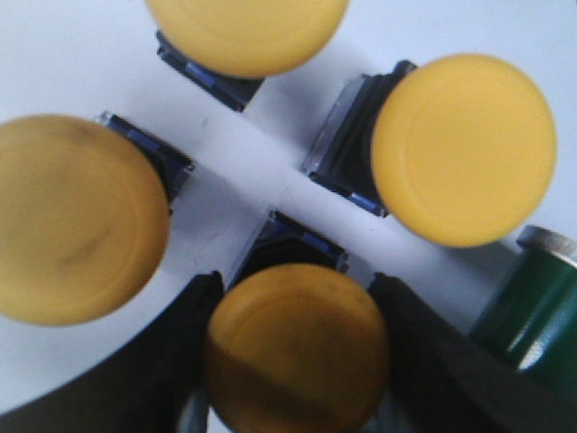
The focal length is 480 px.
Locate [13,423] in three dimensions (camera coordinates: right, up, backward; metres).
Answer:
(-0.035, -0.027, -0.063)

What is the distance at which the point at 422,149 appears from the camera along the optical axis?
0.091 metres

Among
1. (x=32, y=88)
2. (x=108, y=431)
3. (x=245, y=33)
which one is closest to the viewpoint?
(x=108, y=431)

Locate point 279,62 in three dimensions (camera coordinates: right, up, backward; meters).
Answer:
(-0.002, 0.028, -0.086)

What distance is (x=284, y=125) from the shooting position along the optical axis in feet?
0.532

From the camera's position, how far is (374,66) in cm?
16.4

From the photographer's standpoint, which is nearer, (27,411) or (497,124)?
(27,411)

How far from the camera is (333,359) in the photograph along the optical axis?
97 millimetres

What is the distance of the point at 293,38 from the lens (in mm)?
85

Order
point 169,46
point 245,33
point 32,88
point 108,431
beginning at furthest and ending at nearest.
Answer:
point 32,88
point 169,46
point 245,33
point 108,431

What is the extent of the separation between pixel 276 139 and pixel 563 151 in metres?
0.110

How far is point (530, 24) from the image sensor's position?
170 millimetres

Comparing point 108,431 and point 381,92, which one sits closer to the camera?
point 108,431

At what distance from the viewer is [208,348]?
0.102 metres

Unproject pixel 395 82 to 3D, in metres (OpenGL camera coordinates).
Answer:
(0.028, 0.035, -0.124)

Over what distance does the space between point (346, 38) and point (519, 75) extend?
0.079 metres

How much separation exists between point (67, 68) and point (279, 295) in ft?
0.341

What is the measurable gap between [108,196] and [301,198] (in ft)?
0.295

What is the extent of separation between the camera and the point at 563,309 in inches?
4.37

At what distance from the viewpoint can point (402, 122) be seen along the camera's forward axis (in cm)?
9.0

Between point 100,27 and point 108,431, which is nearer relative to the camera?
point 108,431

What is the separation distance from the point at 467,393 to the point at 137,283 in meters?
0.059
